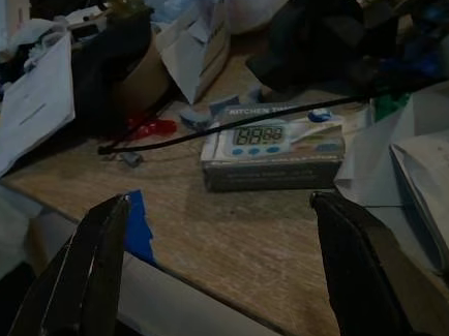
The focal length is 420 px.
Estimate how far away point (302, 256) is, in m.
0.198
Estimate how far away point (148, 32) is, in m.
0.325
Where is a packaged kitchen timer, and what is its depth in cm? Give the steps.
Pixel: (294, 151)
Edge pixels: (201, 151), (343, 148)
Apparent size = √((343 - 201)² + (151 - 148)²) = 142 px
True size ≈ 8.1 cm
Distance from the camera = focal length · true size / apparent size = 420 · 8.1 / 142 = 24.0 cm
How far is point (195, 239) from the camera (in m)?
0.228
